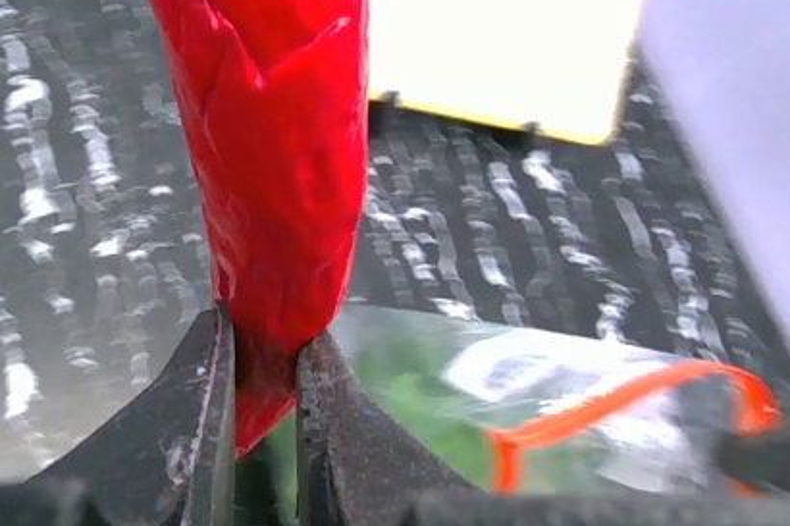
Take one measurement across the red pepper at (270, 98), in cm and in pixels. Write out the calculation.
Real span: about 2.2 cm
Edge pixels: (182, 116), (364, 80)
Apparent span = sqrt((364 - 182)^2 + (116 - 80)^2) = 186 px
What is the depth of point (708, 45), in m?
0.871
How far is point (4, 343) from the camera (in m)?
0.445
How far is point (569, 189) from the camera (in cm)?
73.2
